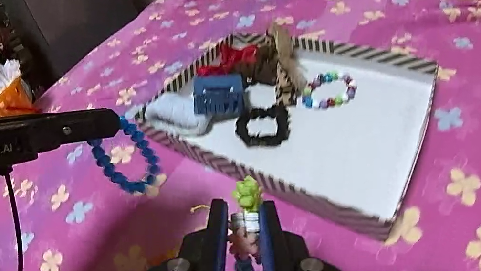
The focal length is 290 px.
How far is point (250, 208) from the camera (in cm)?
13.1
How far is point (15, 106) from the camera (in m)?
0.518
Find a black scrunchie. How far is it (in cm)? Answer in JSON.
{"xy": [276, 111], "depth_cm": 33.3}
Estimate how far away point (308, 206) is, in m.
0.234
